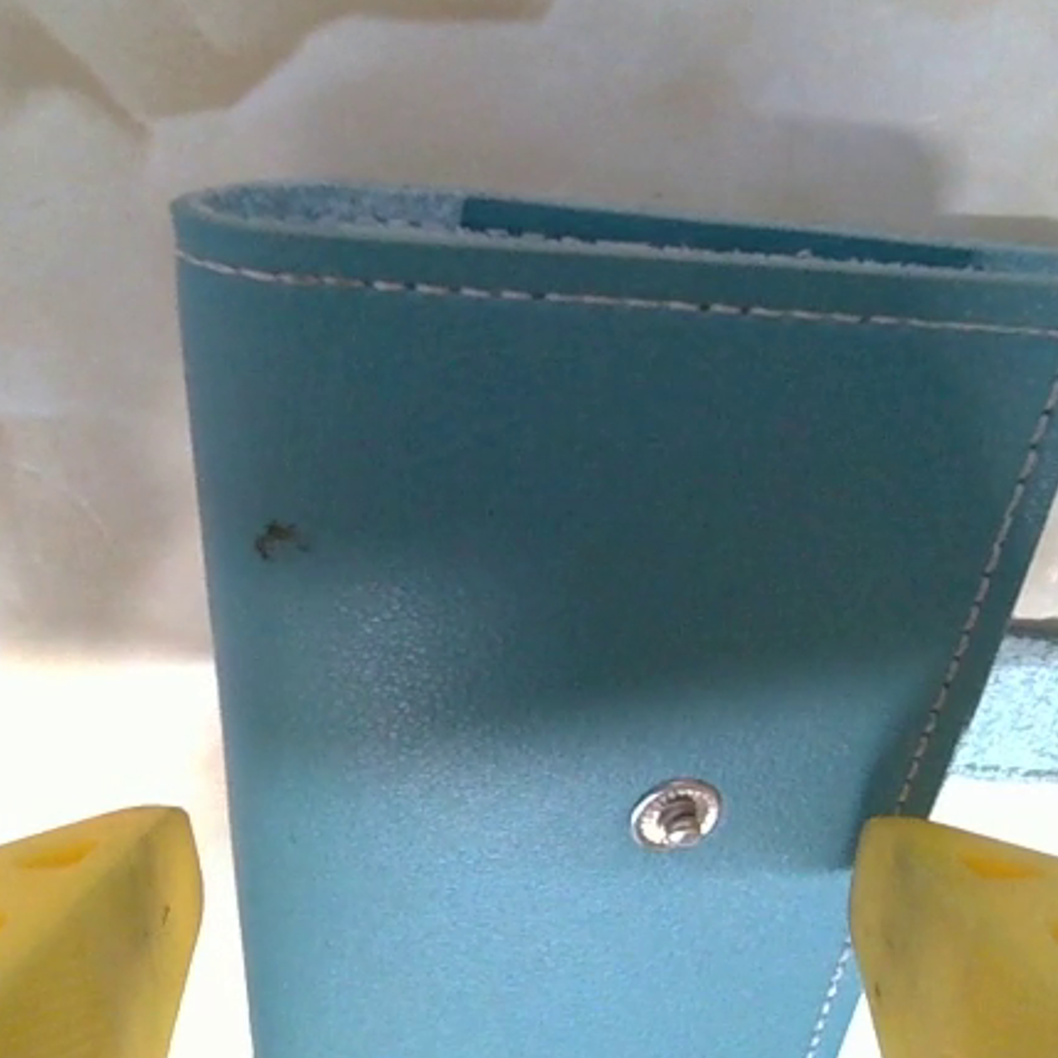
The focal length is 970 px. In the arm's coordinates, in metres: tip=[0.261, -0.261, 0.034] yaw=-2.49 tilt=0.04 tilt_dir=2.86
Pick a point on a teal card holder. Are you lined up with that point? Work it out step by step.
Teal card holder: pixel (585, 647)
Going straight down, the gripper lands at: (527, 860)
Offset right in the image ≈ 0.005 m
Offset up in the image ≈ 0.025 m
Image right, in the arm's axes = (cos(yaw), sin(yaw)) = (cos(-2.49), sin(-2.49)) = (-0.795, -0.606)
Image up, in the arm's axes = (-sin(yaw), cos(yaw)) = (0.606, -0.795)
Move = offset right × image right + offset up × image up = 0.005 × (-0.795, -0.606) + 0.025 × (0.606, -0.795) = (0.011, -0.023) m
Target = tip + move = (0.261, -0.261) + (0.011, -0.023) = (0.272, -0.284) m
Distance to move = √(0.011² + (-0.023)²) = 0.025 m
Lined up (within 0.02 m)? 0.025 ≥ 0.02, so no
